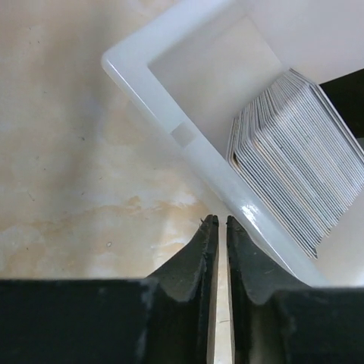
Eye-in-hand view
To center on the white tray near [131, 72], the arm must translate left.
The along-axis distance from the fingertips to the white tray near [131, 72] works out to 12 millimetres.
